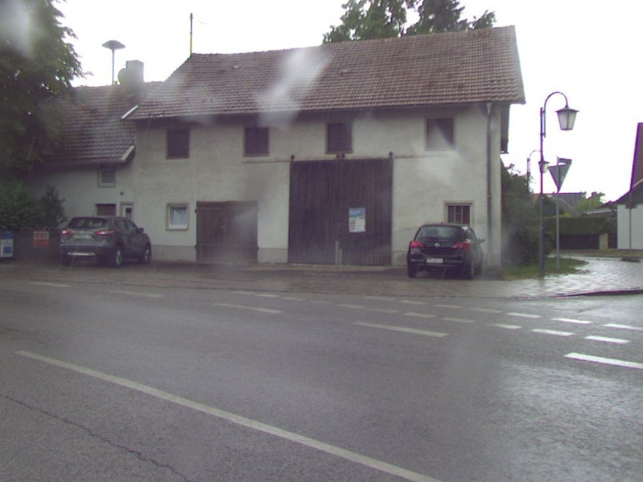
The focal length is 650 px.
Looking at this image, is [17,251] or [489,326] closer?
[489,326]

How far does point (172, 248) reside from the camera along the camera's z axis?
939 inches

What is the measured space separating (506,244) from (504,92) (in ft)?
15.6

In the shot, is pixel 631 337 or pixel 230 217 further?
pixel 230 217

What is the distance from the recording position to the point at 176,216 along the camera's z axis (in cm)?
2417

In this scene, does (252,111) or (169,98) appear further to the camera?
(169,98)

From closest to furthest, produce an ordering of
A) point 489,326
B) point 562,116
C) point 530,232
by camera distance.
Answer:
point 489,326 < point 562,116 < point 530,232

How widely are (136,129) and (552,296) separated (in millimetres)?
16883

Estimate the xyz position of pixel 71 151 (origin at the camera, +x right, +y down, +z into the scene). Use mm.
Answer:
(-10066, -3513, 25153)

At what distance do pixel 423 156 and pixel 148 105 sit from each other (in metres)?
10.7

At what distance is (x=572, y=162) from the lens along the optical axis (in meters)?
18.7

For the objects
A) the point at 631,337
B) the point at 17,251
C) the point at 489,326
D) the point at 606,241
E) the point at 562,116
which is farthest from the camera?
the point at 606,241

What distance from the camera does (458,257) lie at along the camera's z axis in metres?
16.7

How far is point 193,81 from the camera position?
26.5m

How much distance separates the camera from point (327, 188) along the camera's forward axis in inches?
881

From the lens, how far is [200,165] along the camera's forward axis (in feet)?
77.2

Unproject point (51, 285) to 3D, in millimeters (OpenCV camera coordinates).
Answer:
(-6257, 1007, 14572)

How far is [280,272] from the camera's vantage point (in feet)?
62.7

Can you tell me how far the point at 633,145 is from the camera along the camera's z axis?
48.2 metres

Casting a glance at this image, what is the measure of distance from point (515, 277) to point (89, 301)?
458 inches

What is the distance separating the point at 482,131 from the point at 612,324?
42.0 feet

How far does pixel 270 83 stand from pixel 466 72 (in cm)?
740

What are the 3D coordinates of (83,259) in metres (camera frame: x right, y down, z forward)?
(-7.15, 0.54, 18.93)
